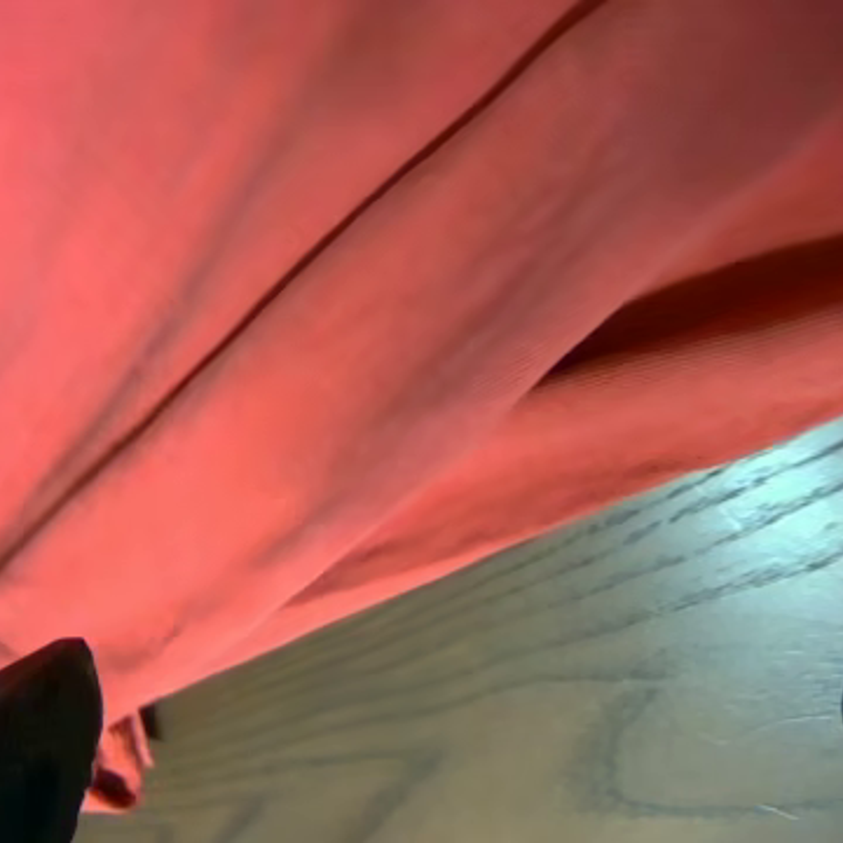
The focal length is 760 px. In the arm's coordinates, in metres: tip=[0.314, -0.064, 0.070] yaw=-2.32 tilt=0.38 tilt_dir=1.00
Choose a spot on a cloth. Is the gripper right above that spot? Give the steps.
Cloth: at (345, 277)
Spot straight below the gripper: (604, 421)
Error right in the image ≈ -0.061 m
Error up in the image ≈ 0.023 m
Image right, in the arm's axes = (cos(yaw), sin(yaw)) = (cos(-2.32), sin(-2.32)) = (-0.681, -0.732)
Image up, in the arm's axes = (-sin(yaw), cos(yaw)) = (0.732, -0.681)
Move = error right · image right + error up · image up = -0.061 · (-0.681, -0.732) + 0.023 · (0.732, -0.681) = (0.058, 0.029) m
Goal = tip + move = (0.314, -0.064) + (0.058, 0.029) = (0.372, -0.035) m
Length of the move = √(0.058² + 0.029²) = 0.065 m
Lined up (within 0.02 m)? 0.065 ≥ 0.02, so no
